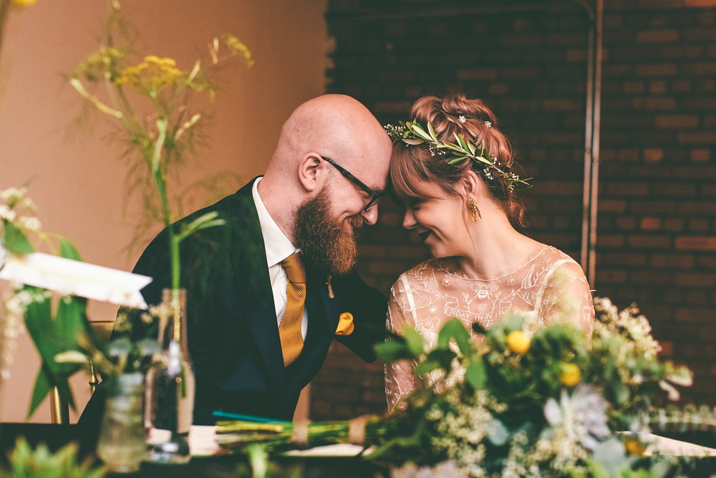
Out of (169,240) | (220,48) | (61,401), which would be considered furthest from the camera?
(220,48)

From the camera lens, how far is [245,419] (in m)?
1.07

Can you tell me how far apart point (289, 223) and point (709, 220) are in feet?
8.21

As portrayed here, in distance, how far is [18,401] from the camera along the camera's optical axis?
1.78 meters

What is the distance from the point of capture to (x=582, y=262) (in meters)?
3.29

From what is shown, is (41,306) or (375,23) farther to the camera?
(375,23)

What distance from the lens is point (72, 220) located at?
1952 mm

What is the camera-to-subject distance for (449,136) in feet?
6.15

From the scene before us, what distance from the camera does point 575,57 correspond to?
3402 mm

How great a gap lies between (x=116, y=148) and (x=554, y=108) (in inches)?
94.9

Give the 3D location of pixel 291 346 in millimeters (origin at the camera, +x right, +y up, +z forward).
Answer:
(-199, -321, 1811)

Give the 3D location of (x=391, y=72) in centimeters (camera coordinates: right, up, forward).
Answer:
(20, 102, 371)

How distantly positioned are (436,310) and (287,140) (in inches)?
29.0

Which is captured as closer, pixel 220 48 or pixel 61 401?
pixel 61 401

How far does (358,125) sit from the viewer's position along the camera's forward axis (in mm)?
1841

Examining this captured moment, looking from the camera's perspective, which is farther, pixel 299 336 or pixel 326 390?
pixel 326 390

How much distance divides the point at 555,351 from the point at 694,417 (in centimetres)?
20

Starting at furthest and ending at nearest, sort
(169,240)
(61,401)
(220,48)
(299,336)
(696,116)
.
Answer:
(696,116) > (220,48) > (299,336) > (61,401) > (169,240)

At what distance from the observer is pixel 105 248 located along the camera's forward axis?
6.97ft

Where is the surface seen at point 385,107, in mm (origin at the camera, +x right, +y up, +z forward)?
(171, 809, 3715)

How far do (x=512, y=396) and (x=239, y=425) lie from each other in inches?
17.9

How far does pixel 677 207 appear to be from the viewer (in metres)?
3.28

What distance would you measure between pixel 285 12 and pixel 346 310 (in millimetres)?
2052
